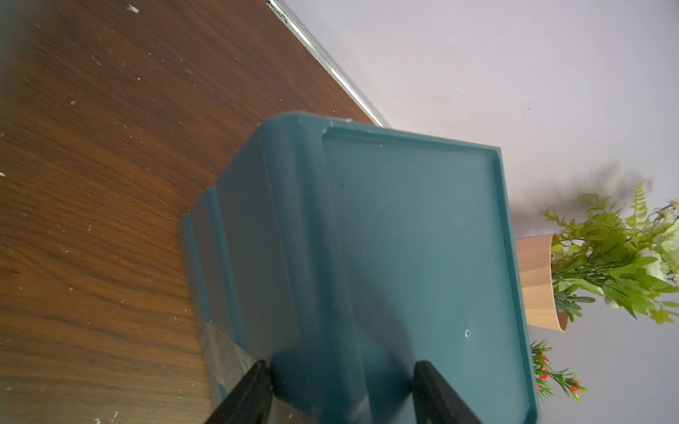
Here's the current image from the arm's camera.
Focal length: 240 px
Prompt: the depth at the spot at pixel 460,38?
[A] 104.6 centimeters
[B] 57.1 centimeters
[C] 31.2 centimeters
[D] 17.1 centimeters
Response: C

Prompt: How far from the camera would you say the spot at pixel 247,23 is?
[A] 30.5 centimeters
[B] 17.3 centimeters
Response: A

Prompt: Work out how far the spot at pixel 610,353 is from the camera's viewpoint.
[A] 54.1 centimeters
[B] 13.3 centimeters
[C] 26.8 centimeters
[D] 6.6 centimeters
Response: A

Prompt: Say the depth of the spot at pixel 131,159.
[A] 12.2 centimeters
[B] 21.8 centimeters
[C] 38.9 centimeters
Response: B

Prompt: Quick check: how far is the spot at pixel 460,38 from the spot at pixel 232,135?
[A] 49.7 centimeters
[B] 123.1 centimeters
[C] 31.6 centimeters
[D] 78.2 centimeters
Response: C

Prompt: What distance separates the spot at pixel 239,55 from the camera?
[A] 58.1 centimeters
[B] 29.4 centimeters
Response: B

